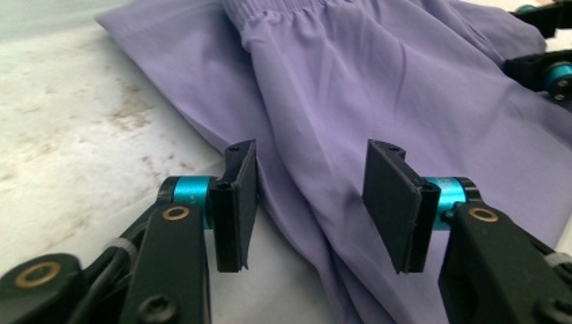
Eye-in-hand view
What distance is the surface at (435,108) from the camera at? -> 141 mm from the camera.
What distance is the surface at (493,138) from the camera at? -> 148 mm from the camera.
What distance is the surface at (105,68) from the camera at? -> 121 mm from the camera.
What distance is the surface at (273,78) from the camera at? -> 109 mm from the camera.
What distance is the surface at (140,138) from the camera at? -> 109 mm from the camera.
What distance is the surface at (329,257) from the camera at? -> 92 mm from the camera.
